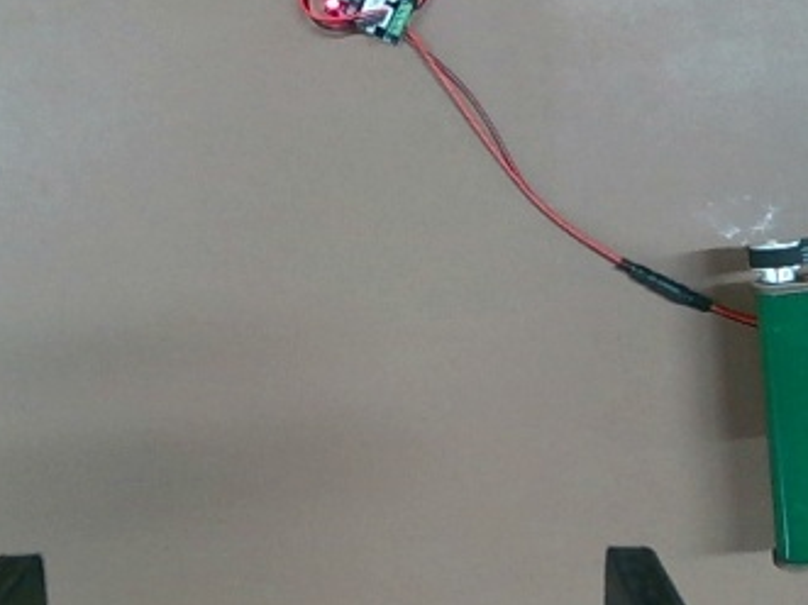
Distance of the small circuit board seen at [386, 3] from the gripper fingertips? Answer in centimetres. 43.8 cm
